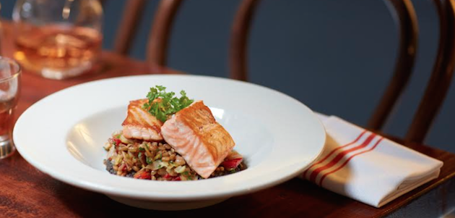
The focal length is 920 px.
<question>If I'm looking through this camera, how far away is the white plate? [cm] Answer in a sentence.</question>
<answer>The white plate has a depth from the camera of 94.6 centimetres.</answer>
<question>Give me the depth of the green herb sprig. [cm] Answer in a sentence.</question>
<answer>The camera is separated from the green herb sprig by 85.7 centimetres.</answer>
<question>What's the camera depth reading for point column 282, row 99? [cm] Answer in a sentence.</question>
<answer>The scene depth at point column 282, row 99 is 95.1 centimetres.</answer>
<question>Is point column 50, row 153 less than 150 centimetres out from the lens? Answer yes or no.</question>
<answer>yes</answer>
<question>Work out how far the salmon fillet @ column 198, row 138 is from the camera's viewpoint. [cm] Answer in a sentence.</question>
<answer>The salmon fillet @ column 198, row 138 has a depth from the camera of 81.7 centimetres.</answer>
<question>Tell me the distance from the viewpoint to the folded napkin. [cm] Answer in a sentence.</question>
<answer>Looking through the camera, the folded napkin is about 87.9 centimetres away.</answer>
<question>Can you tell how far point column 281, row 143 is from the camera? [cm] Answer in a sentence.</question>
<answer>In this image, the depth of point column 281, row 143 is roughly 85.6 centimetres.</answer>
